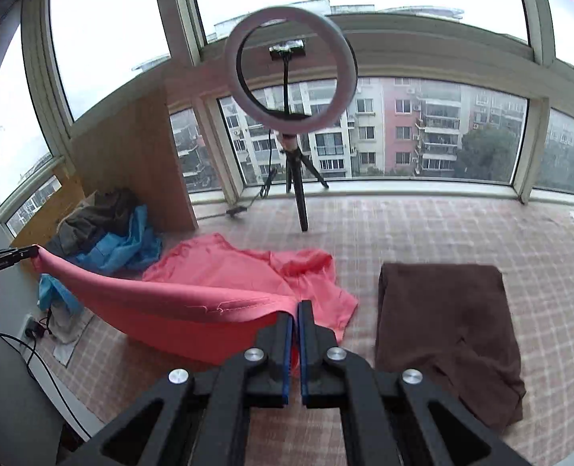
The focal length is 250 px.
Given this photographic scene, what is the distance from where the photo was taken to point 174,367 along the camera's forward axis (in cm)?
34.5

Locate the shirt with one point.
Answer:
[199, 295]

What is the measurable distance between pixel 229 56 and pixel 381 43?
0.302 meters

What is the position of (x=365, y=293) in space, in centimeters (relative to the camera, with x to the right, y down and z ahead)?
(13.5, 10.3, 39.9)

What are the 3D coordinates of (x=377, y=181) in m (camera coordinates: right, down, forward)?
(0.246, -0.142, 0.627)

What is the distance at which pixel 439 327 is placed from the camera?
280 mm

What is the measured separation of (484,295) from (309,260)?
32.2cm

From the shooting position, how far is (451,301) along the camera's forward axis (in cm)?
29.9

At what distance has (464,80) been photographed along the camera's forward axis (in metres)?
0.343

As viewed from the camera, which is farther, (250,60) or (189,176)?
(189,176)

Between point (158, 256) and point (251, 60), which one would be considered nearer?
point (251, 60)

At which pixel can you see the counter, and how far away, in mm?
(455,232), 454 mm

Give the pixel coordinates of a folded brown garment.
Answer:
(447, 327)

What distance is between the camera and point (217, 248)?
56.0cm

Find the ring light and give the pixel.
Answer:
[291,64]

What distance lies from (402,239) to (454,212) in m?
0.183

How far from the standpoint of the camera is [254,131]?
62.4 cm

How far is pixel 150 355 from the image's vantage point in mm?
368

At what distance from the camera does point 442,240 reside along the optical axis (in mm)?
445

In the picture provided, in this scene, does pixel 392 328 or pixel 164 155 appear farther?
pixel 164 155

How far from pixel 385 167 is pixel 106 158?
829mm
